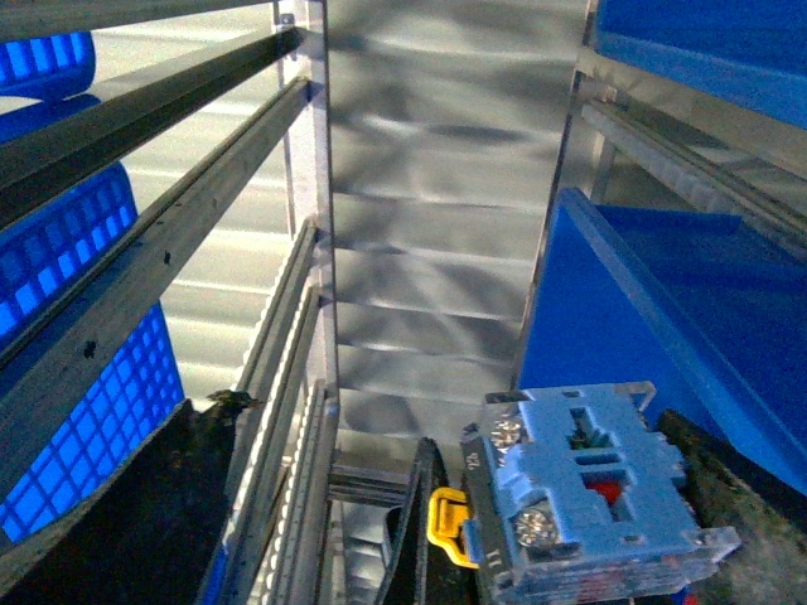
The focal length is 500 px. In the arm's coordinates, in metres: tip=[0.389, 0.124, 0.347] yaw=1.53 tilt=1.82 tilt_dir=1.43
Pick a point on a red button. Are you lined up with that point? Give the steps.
Red button: at (609, 490)
Spot straight below the gripper: (493, 429)
Offset right in the image: about -0.009 m (measured parallel to the ground, though from here the point appears right of the landing spot)
Offset up in the image: about 0.003 m
Image right, in the arm's axes = (cos(yaw), sin(yaw)) = (cos(1.53), sin(1.53)) = (0.041, 0.999)
Image up, in the arm's axes = (-sin(yaw), cos(yaw)) = (-0.999, 0.041)
Move = offset right * image right + offset up * image up = -0.009 * (0.041, 0.999) + 0.003 * (-0.999, 0.041) = (-0.003, -0.009) m
New position = tip + move = (0.389, 0.124) + (-0.003, -0.009) = (0.386, 0.115) m
Length of the move = sqrt((-0.003)^2 + (-0.009)^2) = 0.009 m
Lined up (within 0.02 m)? 0.009 < 0.02, so yes
